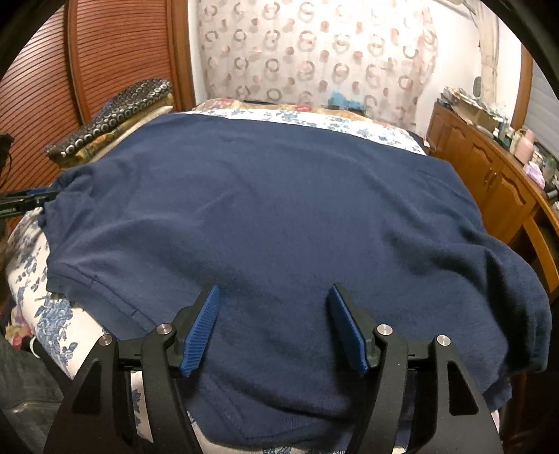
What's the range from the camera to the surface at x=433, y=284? 11.2 cm.
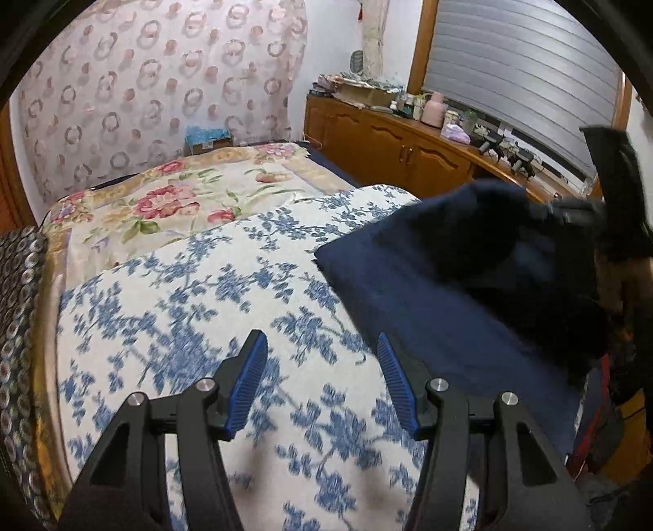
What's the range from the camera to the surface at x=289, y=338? 19.4 cm.
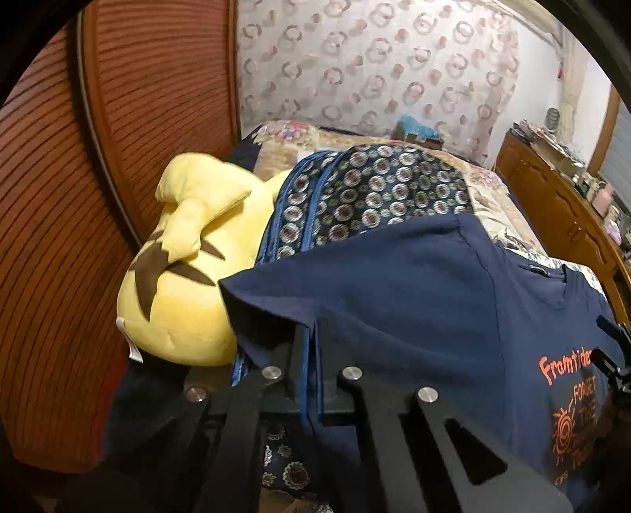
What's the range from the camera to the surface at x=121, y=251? 46.5 cm.
